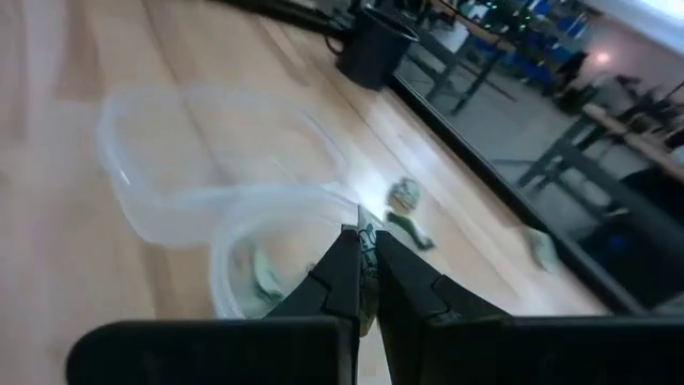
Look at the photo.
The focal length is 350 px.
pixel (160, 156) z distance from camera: 234 mm
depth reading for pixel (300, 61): 474 mm
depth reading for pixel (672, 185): 1910 mm
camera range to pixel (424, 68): 3347 mm
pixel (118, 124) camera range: 236 mm
